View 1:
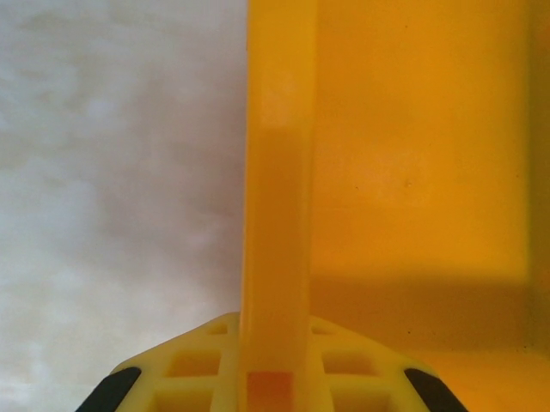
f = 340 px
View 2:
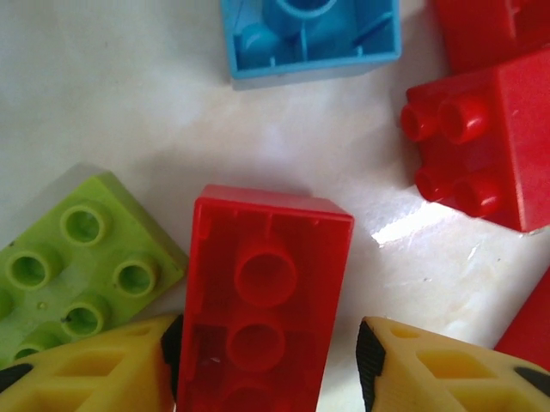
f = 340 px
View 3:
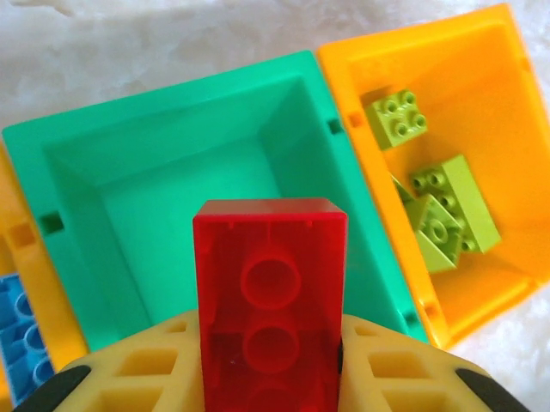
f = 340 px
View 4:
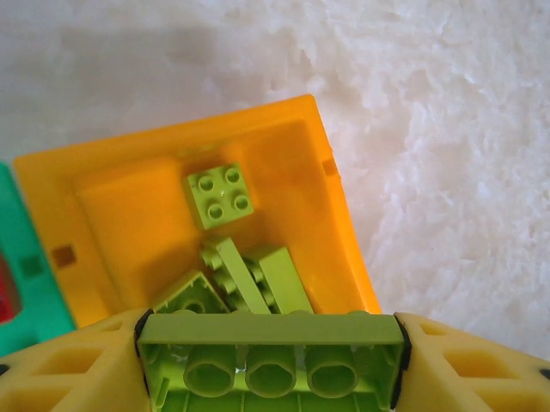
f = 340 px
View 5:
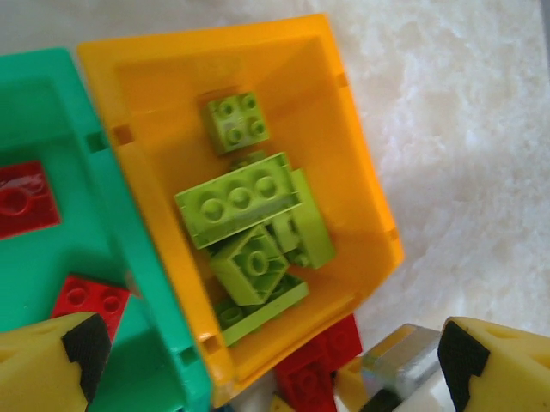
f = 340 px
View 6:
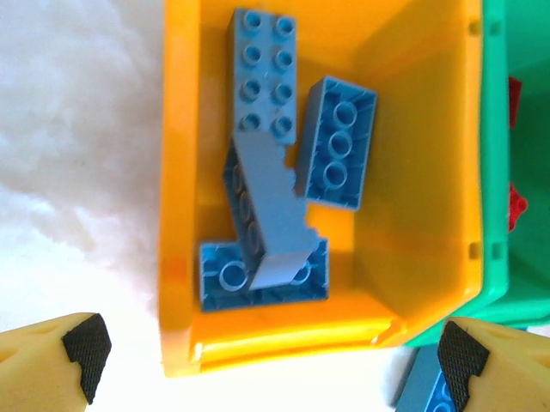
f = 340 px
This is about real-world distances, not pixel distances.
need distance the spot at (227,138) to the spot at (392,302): Around 4.6 inches, point to point.
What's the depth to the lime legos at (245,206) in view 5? Roughly 7.3 inches from the viewpoint.
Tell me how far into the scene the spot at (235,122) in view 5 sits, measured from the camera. 8.1 inches, roughly.
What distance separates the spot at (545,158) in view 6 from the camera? Looks like 8.4 inches.
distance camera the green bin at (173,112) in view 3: That's 5.0 inches.
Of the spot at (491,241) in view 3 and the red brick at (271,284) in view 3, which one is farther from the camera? My answer is the spot at (491,241) in view 3.
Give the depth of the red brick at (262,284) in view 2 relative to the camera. The camera is 2.9 inches from the red brick at (262,284) in view 2.
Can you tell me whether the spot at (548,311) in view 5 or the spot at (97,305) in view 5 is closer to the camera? I'd say the spot at (97,305) in view 5.
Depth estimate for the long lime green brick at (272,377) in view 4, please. I'd say 3.3 inches.
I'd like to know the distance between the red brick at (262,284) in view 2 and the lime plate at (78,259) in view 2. approx 1.8 inches
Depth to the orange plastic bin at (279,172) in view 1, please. Approximately 2.2 inches.
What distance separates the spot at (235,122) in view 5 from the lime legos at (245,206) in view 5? Close to 2.2 inches.
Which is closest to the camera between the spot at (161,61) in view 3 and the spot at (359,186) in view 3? The spot at (359,186) in view 3, I think.
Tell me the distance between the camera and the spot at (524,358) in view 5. It's roughly 2.6 inches from the lens.
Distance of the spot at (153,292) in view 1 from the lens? Looks like 4.9 inches.
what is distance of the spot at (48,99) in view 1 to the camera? About 4.8 inches.
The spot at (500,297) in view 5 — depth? Roughly 14.5 inches from the viewpoint.
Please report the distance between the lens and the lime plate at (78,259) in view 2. Depth: 3.2 inches.
